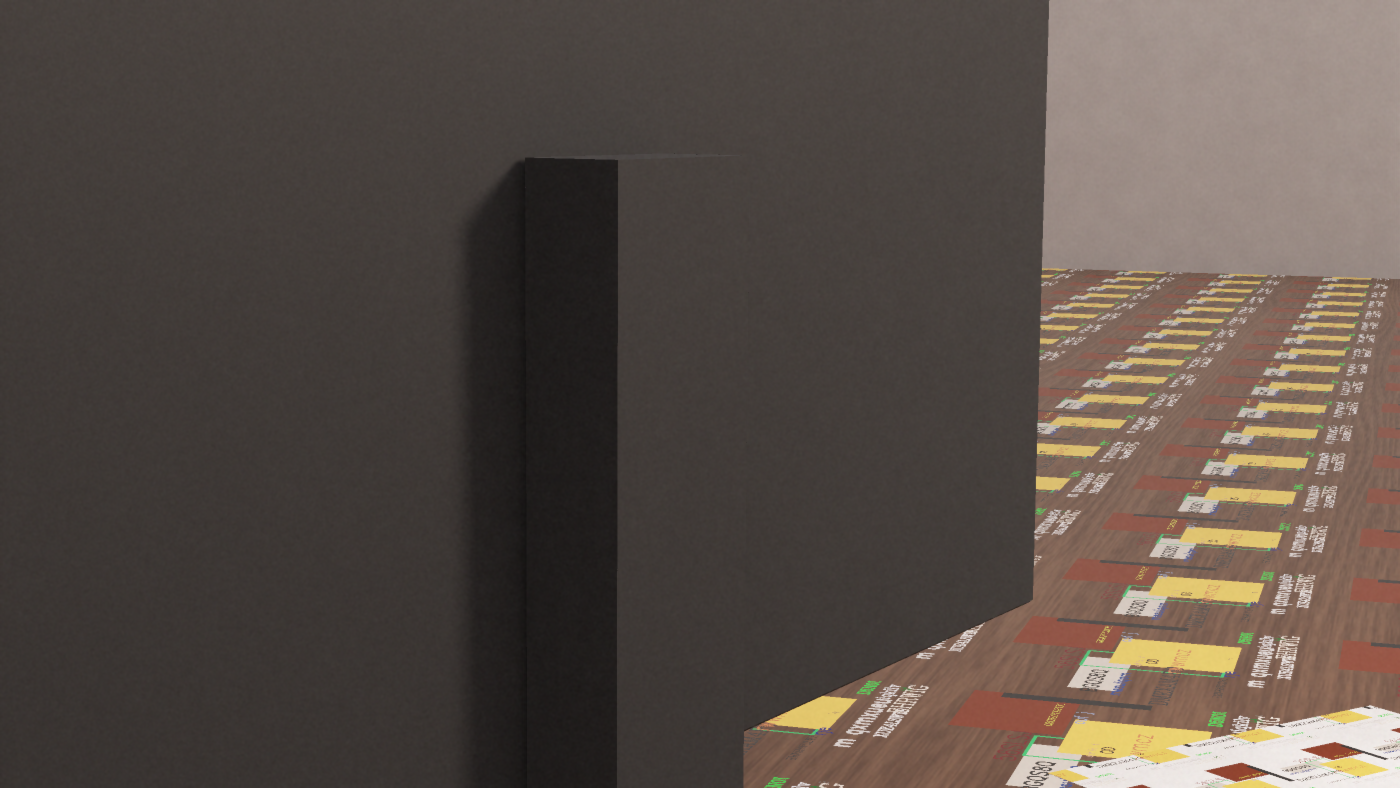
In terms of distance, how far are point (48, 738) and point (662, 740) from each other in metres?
0.16

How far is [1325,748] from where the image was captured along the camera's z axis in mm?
1017

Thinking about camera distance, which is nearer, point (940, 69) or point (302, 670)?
point (302, 670)

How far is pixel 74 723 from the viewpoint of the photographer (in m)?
0.40

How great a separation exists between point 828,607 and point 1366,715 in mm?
534

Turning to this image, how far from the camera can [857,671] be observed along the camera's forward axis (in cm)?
65.0

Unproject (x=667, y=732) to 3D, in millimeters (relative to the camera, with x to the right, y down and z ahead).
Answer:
(-8, 78, 514)

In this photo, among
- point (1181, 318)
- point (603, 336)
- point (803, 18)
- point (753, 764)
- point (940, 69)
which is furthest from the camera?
point (1181, 318)

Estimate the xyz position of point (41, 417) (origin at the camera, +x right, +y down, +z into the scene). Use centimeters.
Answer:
(-11.4, 0.4, 38.4)

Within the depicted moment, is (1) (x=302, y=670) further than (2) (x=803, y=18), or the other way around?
(2) (x=803, y=18)

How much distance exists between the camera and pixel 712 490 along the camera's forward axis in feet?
1.72

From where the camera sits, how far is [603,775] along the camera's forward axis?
499 mm

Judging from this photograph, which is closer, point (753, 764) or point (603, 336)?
point (603, 336)

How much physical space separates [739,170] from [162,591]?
0.588ft

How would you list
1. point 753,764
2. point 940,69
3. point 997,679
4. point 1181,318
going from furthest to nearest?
point 1181,318 > point 997,679 > point 753,764 > point 940,69

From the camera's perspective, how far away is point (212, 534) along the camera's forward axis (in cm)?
42.1

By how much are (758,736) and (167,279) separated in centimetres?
66.2

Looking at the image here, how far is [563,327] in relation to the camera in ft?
1.61

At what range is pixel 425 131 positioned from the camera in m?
0.47

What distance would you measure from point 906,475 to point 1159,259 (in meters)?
3.31

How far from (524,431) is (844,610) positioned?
16.9cm

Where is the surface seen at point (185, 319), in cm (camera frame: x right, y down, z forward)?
(-9.5, -1.4, 41.1)

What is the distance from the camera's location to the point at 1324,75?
376.0 cm
